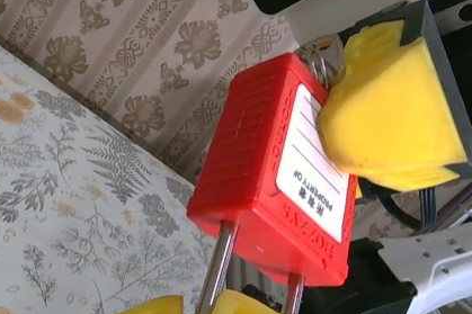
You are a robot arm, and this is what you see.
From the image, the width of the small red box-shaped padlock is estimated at 39 mm.
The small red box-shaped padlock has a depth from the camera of 89 mm.
